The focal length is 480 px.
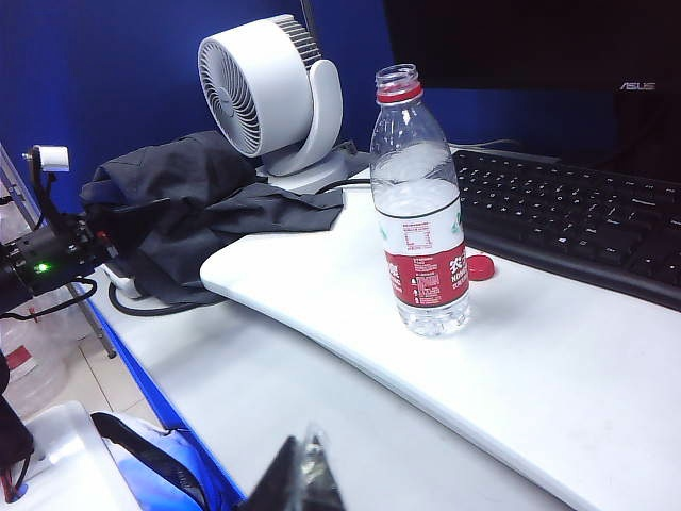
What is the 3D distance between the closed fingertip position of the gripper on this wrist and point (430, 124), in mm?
285

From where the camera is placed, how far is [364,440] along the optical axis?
15.82 inches

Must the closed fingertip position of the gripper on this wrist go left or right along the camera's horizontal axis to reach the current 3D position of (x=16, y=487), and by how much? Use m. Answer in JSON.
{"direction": "left", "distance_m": 0.293}

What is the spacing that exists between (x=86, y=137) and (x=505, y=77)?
626 mm

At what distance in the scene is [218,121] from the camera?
83.8 cm

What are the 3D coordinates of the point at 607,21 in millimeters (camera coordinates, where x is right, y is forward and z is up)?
(232, 431, 206)

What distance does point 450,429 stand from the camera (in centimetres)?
38.7

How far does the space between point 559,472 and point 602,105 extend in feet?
1.559

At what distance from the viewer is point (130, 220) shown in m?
0.487

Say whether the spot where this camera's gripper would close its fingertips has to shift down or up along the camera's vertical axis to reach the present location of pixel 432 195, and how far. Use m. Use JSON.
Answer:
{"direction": "up", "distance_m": 0.080}

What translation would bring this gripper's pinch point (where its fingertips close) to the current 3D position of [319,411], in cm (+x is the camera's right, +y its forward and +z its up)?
(-1.6, 34.4, -10.6)

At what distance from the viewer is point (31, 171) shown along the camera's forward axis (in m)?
0.427

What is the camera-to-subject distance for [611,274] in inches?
16.73

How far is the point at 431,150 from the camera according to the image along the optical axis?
34.1 centimetres

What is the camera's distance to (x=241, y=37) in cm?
70.8

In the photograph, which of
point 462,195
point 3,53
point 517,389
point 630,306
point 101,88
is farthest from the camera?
point 101,88

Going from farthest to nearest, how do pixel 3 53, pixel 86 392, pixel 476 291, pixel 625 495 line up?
1. pixel 86 392
2. pixel 3 53
3. pixel 476 291
4. pixel 625 495

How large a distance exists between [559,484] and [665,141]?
14.34 inches

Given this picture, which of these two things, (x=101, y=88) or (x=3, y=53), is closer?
(x=3, y=53)

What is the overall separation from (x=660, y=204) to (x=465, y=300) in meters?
0.219

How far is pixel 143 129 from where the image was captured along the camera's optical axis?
31.91 inches

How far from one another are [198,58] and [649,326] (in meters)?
0.713

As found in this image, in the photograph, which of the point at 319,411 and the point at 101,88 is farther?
the point at 101,88

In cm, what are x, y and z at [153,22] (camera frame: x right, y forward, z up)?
(-30.8, 77.6, 36.9)

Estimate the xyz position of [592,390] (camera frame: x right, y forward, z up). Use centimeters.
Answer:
(17.6, 34.8, -9.7)

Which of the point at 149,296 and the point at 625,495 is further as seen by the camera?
the point at 149,296

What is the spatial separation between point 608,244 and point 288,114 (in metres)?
0.479
